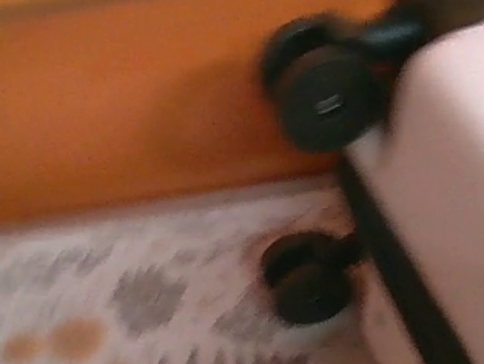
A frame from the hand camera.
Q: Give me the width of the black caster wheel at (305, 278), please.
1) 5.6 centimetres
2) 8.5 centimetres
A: 1
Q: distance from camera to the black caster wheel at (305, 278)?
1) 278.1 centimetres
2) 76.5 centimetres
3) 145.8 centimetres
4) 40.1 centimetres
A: 4
